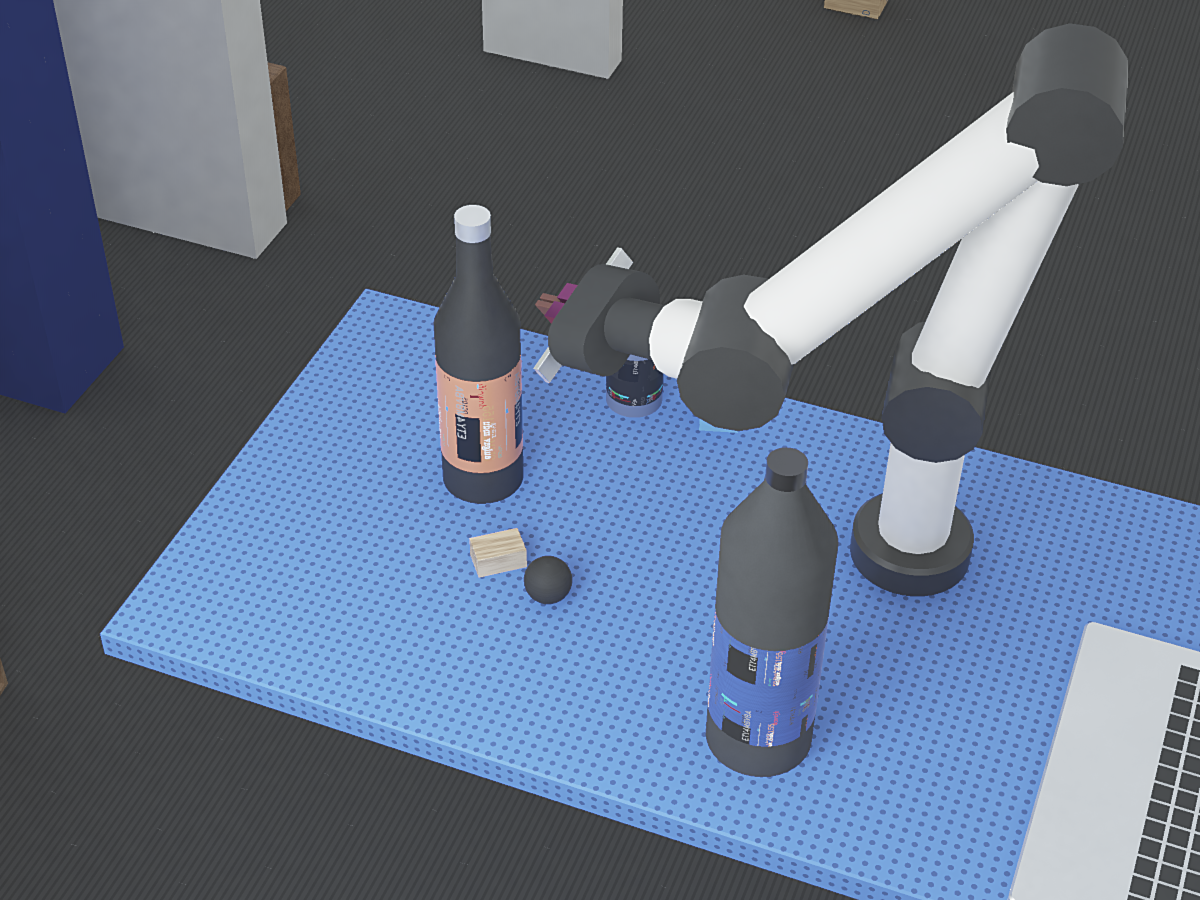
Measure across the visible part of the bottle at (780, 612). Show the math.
Real size ≈ 8.5 cm
Opposite edges: (715, 607), (828, 616)
Apparent size = √((828 - 715)² + (616 - 607)²) = 113 px
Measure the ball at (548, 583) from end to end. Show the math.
Real size ≈ 4.2 cm
Opposite edges: (548, 555), (548, 603)
Apparent size = 603 - 555 = 48 px
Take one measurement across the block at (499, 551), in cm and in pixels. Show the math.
Real size ≈ 4.8 cm
Opposite edges: (472, 558), (524, 546)
Apparent size = √((524 - 472)² + (558 - 546)²) = 53 px
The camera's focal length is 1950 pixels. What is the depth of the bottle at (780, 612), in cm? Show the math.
Distance from the camera = focal length × real size / apparent size = 1950 × 8.5 / 113 = 146.7 cm
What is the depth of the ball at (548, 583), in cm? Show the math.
Distance from the camera = focal length × real size / apparent size = 1950 × 4.2 / 48 = 170.6 cm
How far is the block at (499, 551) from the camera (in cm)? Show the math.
Distance from the camera = focal length × real size / apparent size = 1950 × 4.8 / 53 = 176.6 cm
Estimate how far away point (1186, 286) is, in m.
3.510
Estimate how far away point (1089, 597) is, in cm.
172.7
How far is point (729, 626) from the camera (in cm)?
147.9
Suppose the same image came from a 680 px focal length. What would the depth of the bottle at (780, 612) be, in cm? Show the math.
Distance from the camera = focal length × real size / apparent size = 680 × 8.5 / 113 = 51.2 cm
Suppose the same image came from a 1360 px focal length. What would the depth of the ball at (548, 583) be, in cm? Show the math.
Distance from the camera = focal length × real size / apparent size = 1360 × 4.2 / 48 = 119.0 cm
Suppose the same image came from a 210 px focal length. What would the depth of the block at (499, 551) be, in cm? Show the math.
Distance from the camera = focal length × real size / apparent size = 210 × 4.8 / 53 = 19.0 cm
